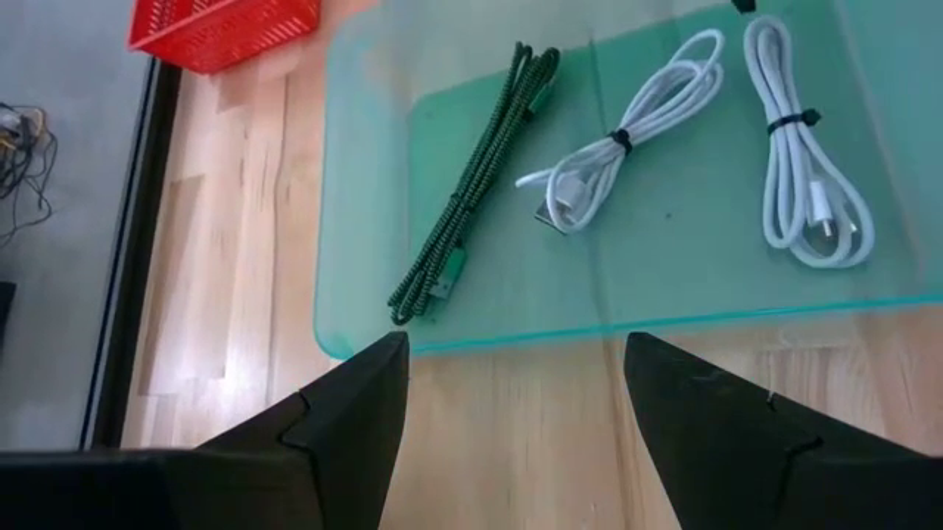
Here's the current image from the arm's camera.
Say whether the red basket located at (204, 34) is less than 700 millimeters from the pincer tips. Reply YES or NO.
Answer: YES
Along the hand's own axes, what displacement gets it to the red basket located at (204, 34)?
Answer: 216 millimeters to the left, 100 millimeters up, 298 millimeters forward
